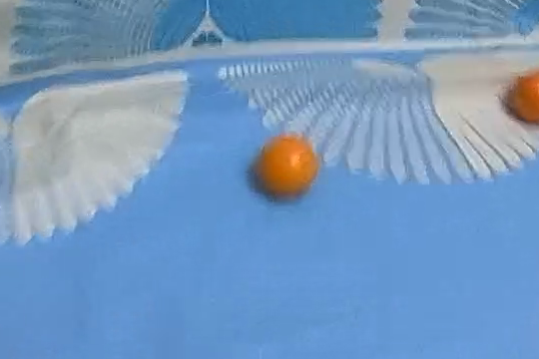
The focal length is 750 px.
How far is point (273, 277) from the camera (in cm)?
42.5
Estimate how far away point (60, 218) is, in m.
0.45
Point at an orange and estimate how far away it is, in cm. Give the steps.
Pixel: (283, 168)
Edge pixels: (268, 193), (305, 138)
Apparent span = √((305 − 268)² + (193 − 138)²) = 66 px
Real span ≈ 4.0 cm
Distance = focal length × real span ÷ apparent span = 750 × 4.0 ÷ 66 = 45.5 cm
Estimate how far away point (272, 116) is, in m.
0.50
